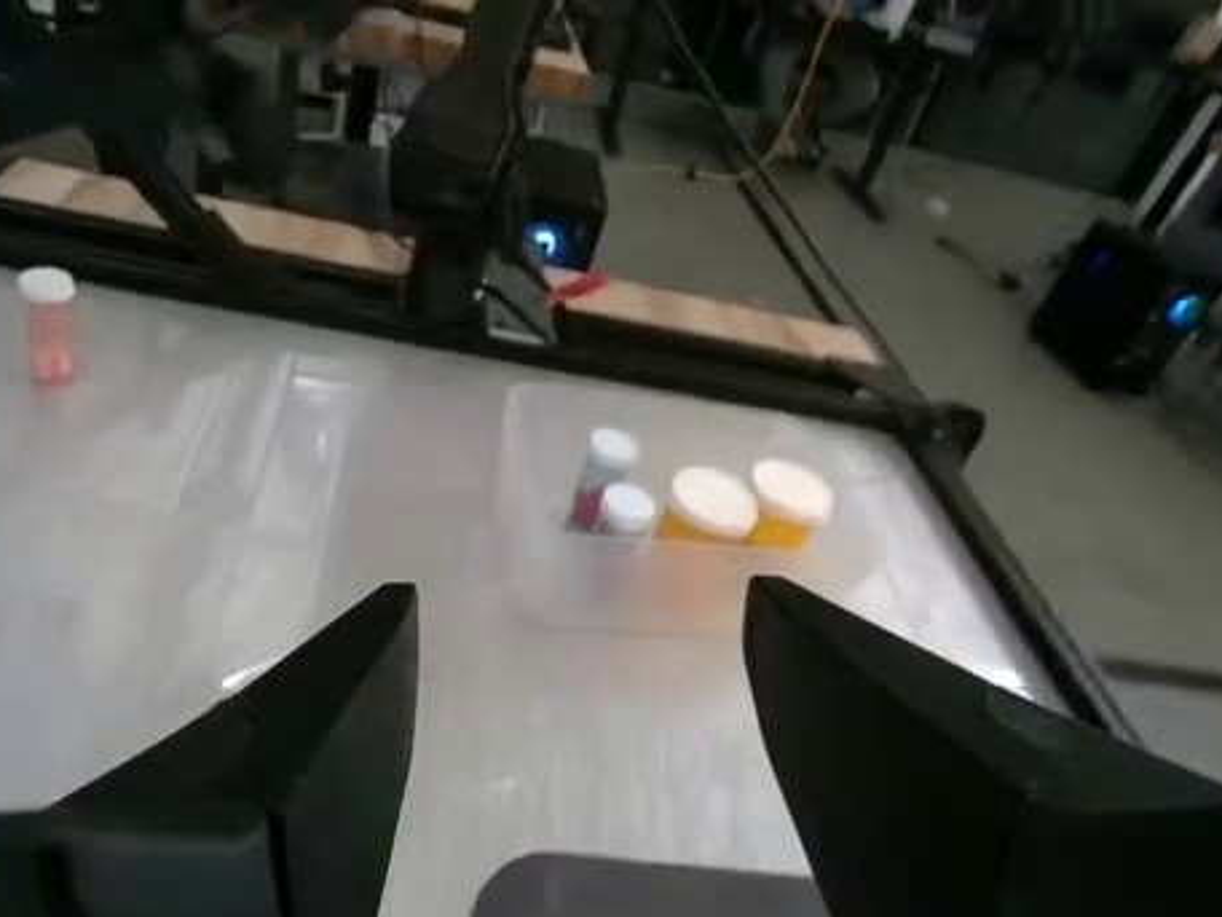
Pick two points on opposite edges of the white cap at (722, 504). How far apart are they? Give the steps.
Actual span ≈ 4.3 cm
Opposite edges: (673, 488), (757, 516)
Apparent span = √((757 - 673)² + (516 - 488)²) = 89 px
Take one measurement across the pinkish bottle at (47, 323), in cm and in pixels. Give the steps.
Actual span ≈ 6.2 cm
Opposite edges: (46, 268), (50, 384)
Apparent span = √((50 - 46)² + (384 - 268)²) = 116 px
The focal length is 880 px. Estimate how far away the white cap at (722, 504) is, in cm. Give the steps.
Depth = focal length · actual span / apparent span = 880 · 4.3 / 89 = 42.5 cm
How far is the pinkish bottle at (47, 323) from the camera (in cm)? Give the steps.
Depth = focal length · actual span / apparent span = 880 · 6.2 / 116 = 47.0 cm
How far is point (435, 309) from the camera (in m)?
0.610
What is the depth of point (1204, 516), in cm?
245.0
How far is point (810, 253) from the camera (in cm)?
336.5
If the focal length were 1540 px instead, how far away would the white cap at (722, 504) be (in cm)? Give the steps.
Depth = focal length · actual span / apparent span = 1540 · 4.3 / 89 = 74.4 cm
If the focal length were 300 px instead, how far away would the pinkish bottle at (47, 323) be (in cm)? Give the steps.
Depth = focal length · actual span / apparent span = 300 · 6.2 / 116 = 16.0 cm
